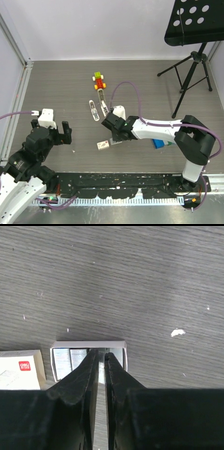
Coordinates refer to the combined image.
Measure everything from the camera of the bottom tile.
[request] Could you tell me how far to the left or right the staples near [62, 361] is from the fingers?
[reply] 2.9cm to the left
